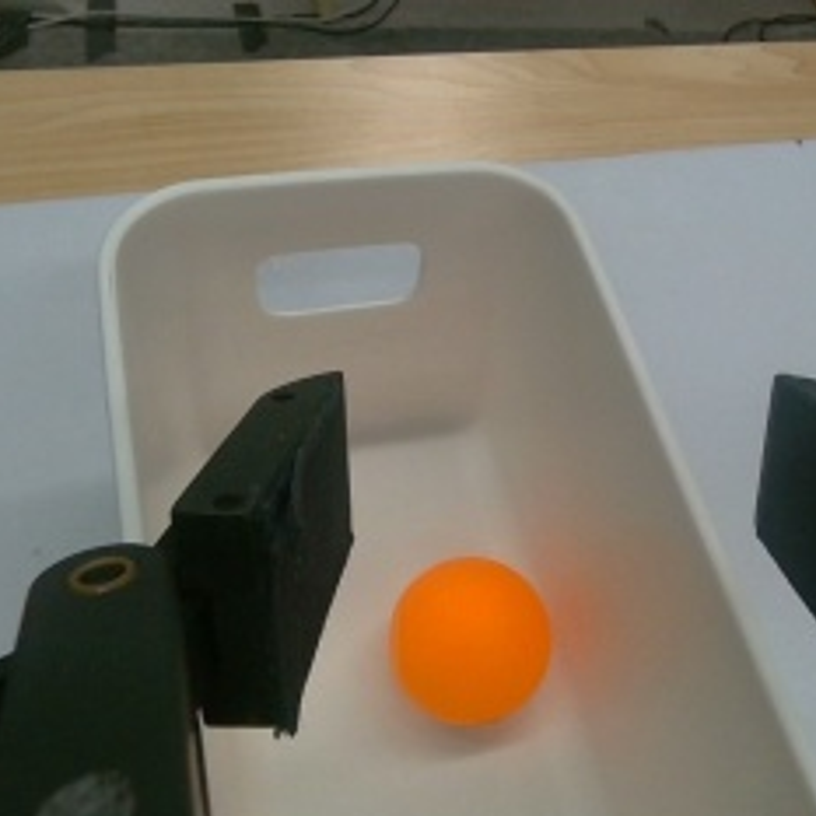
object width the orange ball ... 4.2 cm
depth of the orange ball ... 19.8 cm
